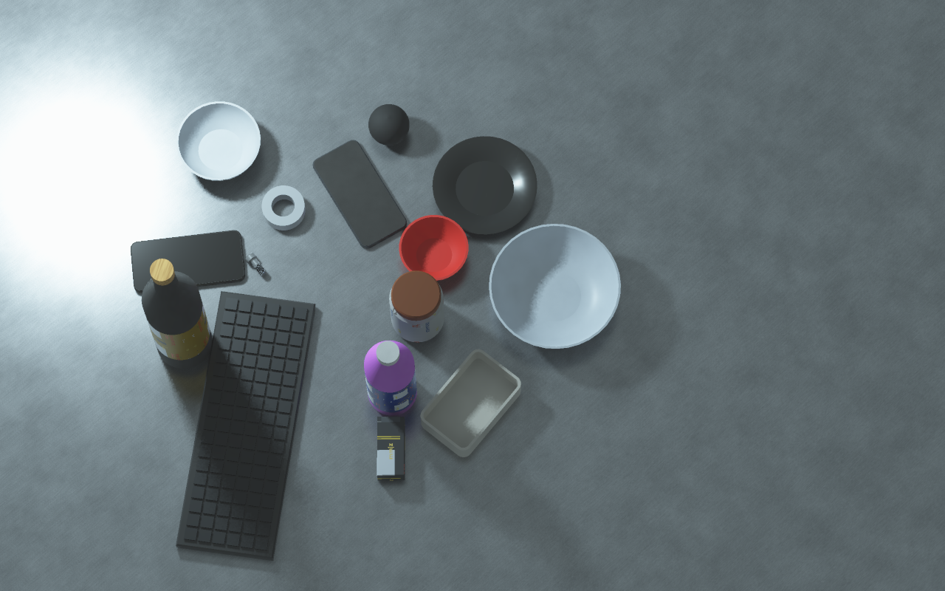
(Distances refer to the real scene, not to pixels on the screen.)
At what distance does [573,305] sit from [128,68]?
2.326 feet

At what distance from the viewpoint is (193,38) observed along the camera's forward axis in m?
4.392

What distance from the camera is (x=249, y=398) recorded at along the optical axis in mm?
4207

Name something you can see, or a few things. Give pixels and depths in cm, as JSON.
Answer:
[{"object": "keyboard", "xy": [246, 426], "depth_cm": 419.8}, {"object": "bottle", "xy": [176, 316], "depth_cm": 405.0}]

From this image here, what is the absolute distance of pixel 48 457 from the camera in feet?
13.784

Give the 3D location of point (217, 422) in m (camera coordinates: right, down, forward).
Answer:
(-0.341, 0.169, 4.200)

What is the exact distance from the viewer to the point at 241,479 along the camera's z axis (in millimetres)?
4172

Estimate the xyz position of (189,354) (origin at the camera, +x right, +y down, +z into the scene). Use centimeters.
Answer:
(-37.7, 7.8, 418.5)

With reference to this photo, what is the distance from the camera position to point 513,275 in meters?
4.263

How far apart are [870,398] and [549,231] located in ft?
1.599

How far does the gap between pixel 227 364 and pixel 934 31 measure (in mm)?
1091

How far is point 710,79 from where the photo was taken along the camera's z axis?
4.366 m

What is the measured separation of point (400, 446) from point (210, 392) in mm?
267

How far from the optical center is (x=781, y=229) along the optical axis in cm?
429.5

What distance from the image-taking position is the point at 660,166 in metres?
4.326
